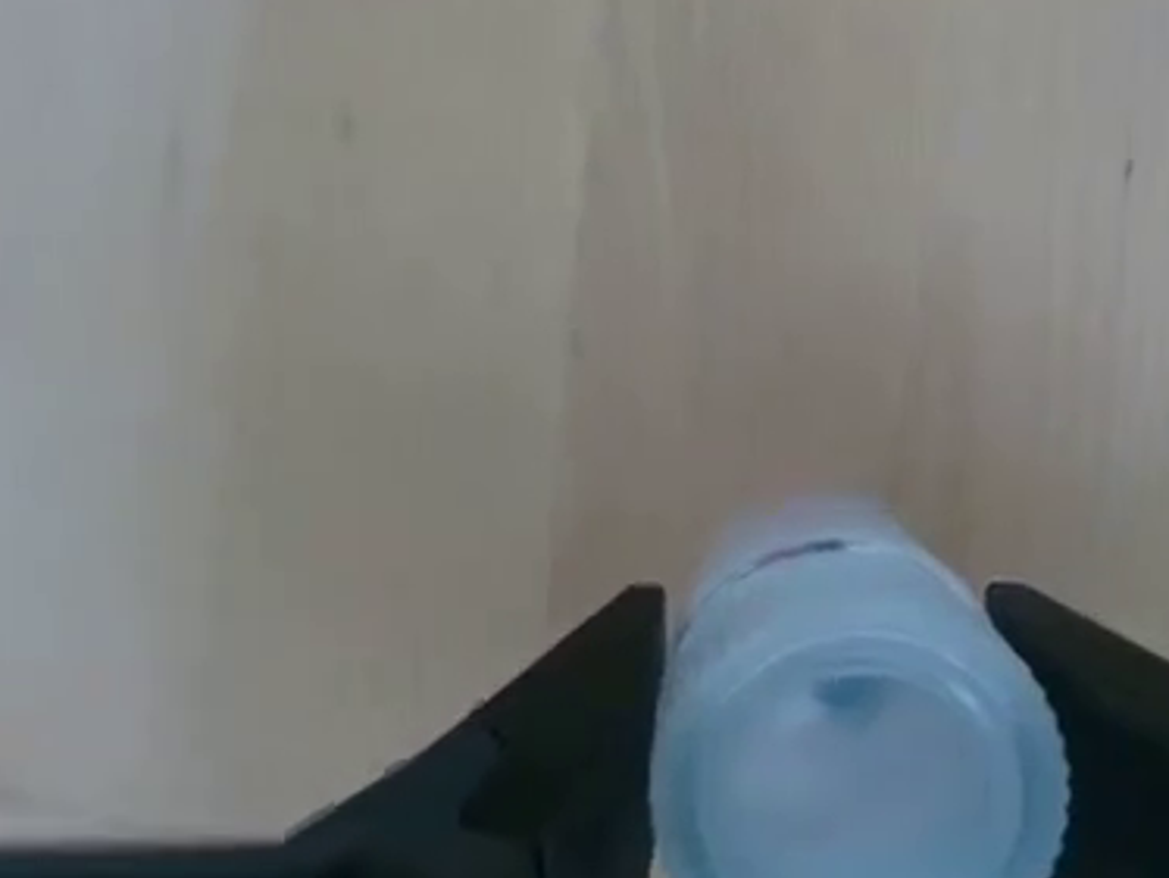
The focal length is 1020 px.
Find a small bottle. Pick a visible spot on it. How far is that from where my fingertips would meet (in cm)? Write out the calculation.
Where the fingertips would meet: pixel (829, 636), depth ~ 10.9 cm
Small bottle: pixel (854, 754), depth ~ 7.6 cm
Forward = object depth - fingertip depth = 7.6 - 10.9 = -3.3 cm
Right of the fingertips ~ -0.1 cm
Down from the fingertips ~ 0.3 cm
Total distance = sqrt(forward**2 + right**2 + down**2) = sqrt((-3.3)**2 + (-0.1)**2 + 0.3**2) = 3.3 cm
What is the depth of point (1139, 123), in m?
0.132
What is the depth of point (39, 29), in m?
0.138
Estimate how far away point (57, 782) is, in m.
0.146
